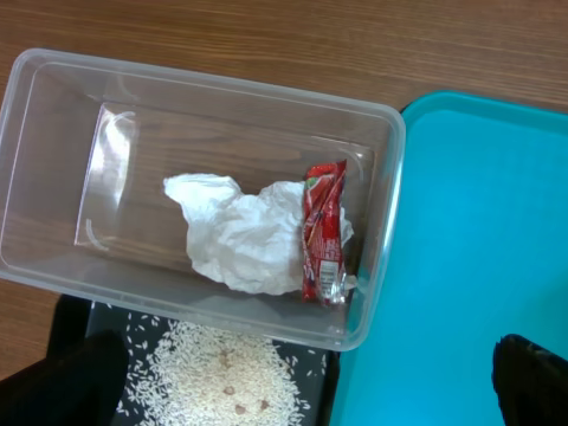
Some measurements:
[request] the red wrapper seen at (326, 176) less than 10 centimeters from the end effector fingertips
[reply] no
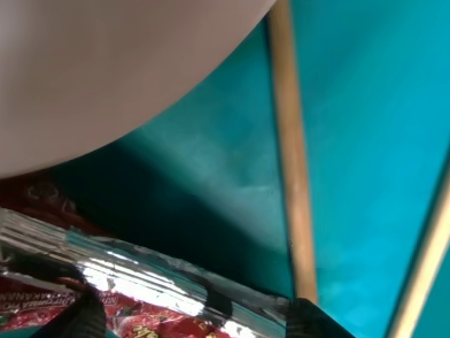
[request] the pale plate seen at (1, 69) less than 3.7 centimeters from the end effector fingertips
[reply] no
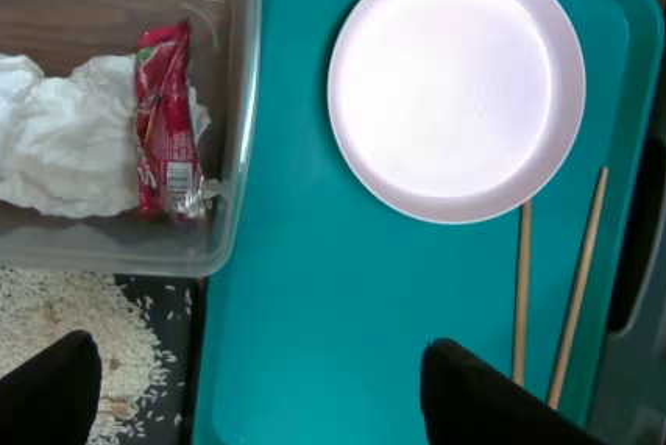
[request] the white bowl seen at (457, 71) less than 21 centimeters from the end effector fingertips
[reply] no
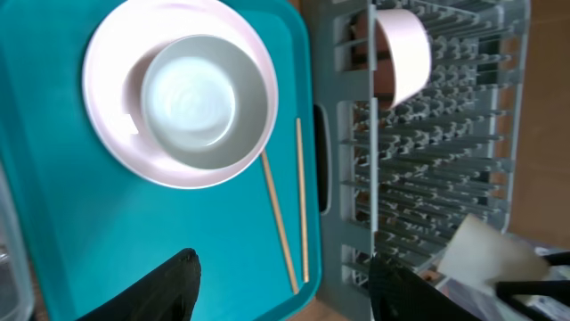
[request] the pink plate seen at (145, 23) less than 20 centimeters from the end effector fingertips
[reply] no
